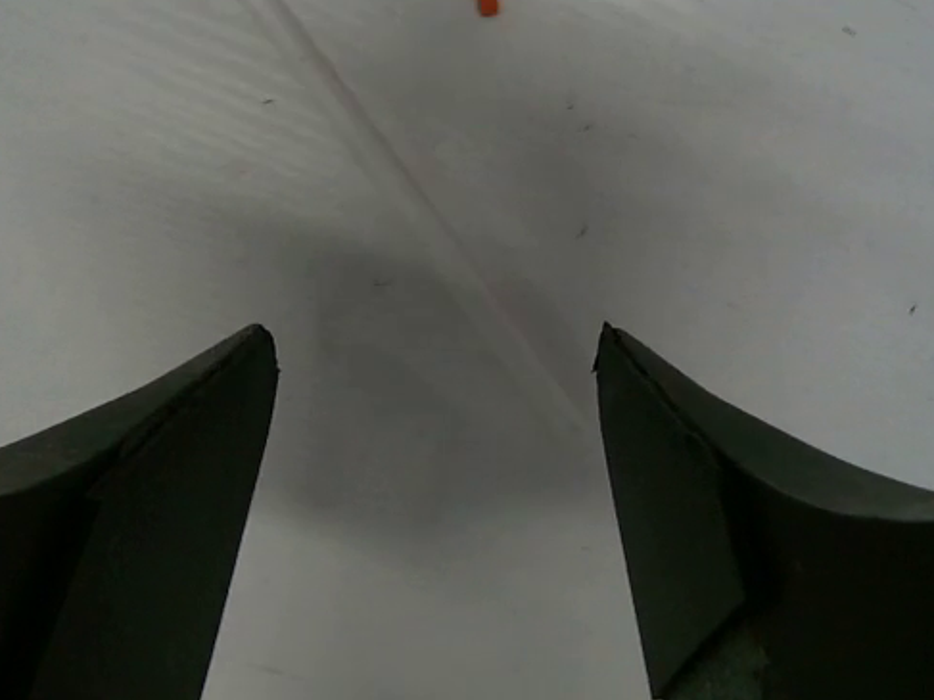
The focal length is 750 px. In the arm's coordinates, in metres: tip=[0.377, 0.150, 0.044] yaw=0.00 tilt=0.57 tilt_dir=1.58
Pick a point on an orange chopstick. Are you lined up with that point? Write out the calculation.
Orange chopstick: pixel (486, 2)
Spot straight below the gripper: (440, 287)
Offset right in the image ≈ 0.009 m
Offset up in the image ≈ 0.065 m
Image right, in the arm's axes = (cos(yaw), sin(yaw)) = (cos(0.00), sin(0.00)) = (1.000, 0.000)
Image up, in the arm's axes = (-sin(yaw), cos(yaw)) = (0.000, 1.000)
Move = offset right × image right + offset up × image up = 0.009 × (1.000, 0.000) + 0.065 × (0.000, 1.000) = (0.009, 0.065) m
New position = tip + move = (0.377, 0.150) + (0.009, 0.065) = (0.386, 0.215) m
Length of the move = √(0.009² + 0.065²) = 0.066 m
Lined up (within 0.02 m)? 0.066 ≥ 0.02, so no
